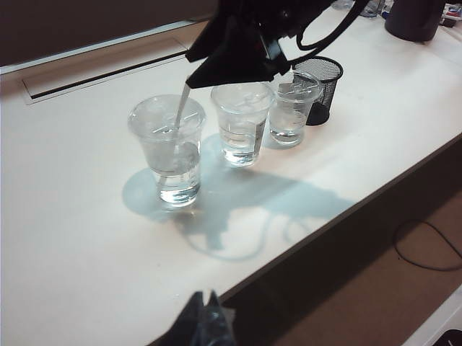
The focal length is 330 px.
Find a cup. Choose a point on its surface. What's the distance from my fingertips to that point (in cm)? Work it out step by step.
Where the fingertips would meet: at (205, 305), depth ≈ 9.5 cm
Cup: at (170, 148), depth ≈ 40.1 cm
Ahead = object depth − fingertip depth = 40.1 − 9.5 = 30.6 cm
Right of the fingertips ≈ -7.2 cm
Down from the fingertips ≈ -7.0 cm
Total distance = √(ahead² + right² + down²) = √(30.6² + (-7.2)² + (-7.0)²) = 32.2 cm
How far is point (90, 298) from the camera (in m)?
0.40
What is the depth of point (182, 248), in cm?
45.1
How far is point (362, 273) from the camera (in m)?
1.20
